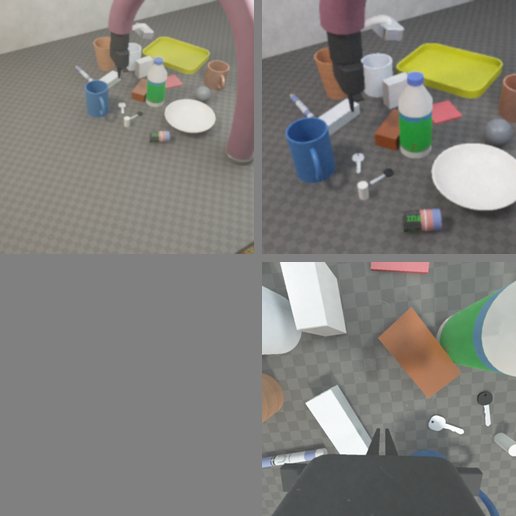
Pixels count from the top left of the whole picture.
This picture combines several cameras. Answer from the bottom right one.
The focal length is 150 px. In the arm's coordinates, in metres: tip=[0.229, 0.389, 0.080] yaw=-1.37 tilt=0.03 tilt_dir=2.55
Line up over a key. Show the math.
Key: at (442, 424)
Spot straight below the gripper: (384, 408)
Error right in the picture ≈ 0.086 m
Error up in the picture ≈ -0.020 m
Picture right, in the arm's axes = (cos(yaw), sin(yaw)) = (cos(-1.37), sin(-1.37)) = (0.199, -0.980)
Picture up, in the arm's axes = (-sin(yaw), cos(yaw)) = (0.980, 0.199)
Move = error right * picture right + error up * picture up = 0.086 * (0.199, -0.980) + (-0.020) * (0.980, 0.199) = (-0.002, -0.088) m
Goal = tip + move = (0.229, 0.389) + (-0.002, -0.088) = (0.227, 0.301) m
Distance to move = sqrt((-0.002)^2 + (-0.088)^2) = 0.088 m
Lined up to begin with (within 0.02 m)? 0.088 >= 0.02, so no
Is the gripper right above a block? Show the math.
Block: at (339, 421)
Spot straight below the gripper: (384, 408)
Error right in the picture ≈ -0.057 m
Error up in the picture ≈ -0.010 m
Picture right, in the arm's axes = (cos(yaw), sin(yaw)) = (cos(-1.37), sin(-1.37)) = (0.199, -0.980)
Picture up, in the arm's axes = (-sin(yaw), cos(yaw)) = (0.980, 0.199)
Move = error right * picture right + error up * picture up = -0.057 * (0.199, -0.980) + (-0.010) * (0.980, 0.199) = (-0.021, 0.054) m
Goal = tip + move = (0.229, 0.389) + (-0.021, 0.054) = (0.208, 0.443) m
Distance to move = sqrt((-0.021)^2 + 0.054^2) = 0.058 m
Lined up (within 0.02 m)? 0.058 >= 0.02, so no
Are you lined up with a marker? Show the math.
Marker: at (288, 458)
Spot straight below the gripper: (384, 408)
Error right in the picture ≈ -0.145 m
Error up in the picture ≈ -0.081 m
Picture right, in the arm's axes = (cos(yaw), sin(yaw)) = (cos(-1.37), sin(-1.37)) = (0.199, -0.980)
Picture up, in the arm's axes = (-sin(yaw), cos(yaw)) = (0.980, 0.199)
Move = error right * picture right + error up * picture up = -0.145 * (0.199, -0.980) + (-0.081) * (0.980, 0.199) = (-0.108, 0.126) m
Goal = tip + move = (0.229, 0.389) + (-0.108, 0.126) = (0.121, 0.515) m
Distance to move = sqrt((-0.108)^2 + 0.126^2) = 0.166 m
Lined up (within 0.02 m)? 0.166 >= 0.02, so no
